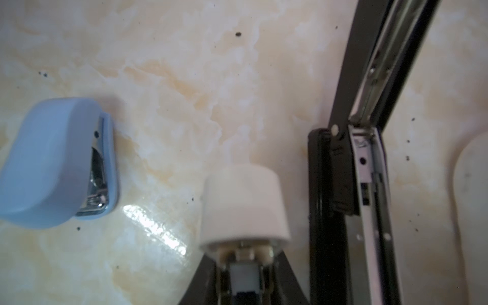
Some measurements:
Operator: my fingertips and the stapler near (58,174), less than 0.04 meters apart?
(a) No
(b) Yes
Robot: a
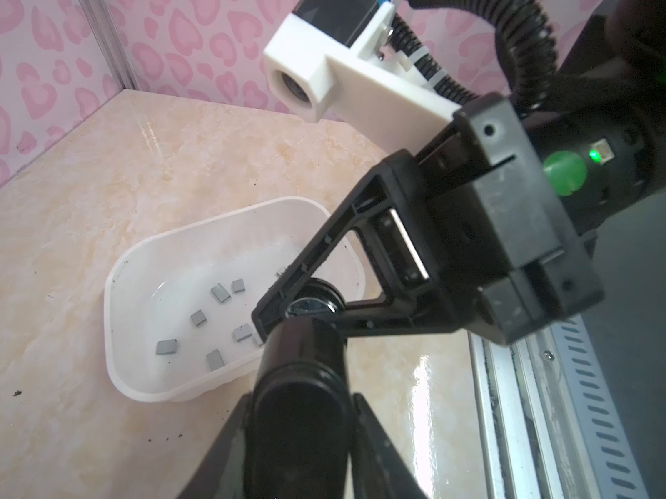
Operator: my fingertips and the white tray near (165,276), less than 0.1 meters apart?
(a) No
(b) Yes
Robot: a
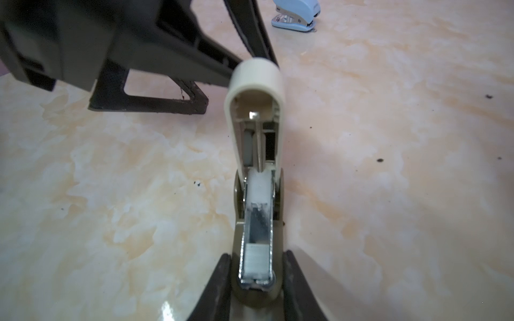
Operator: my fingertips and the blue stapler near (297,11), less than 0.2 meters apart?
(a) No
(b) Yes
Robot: a
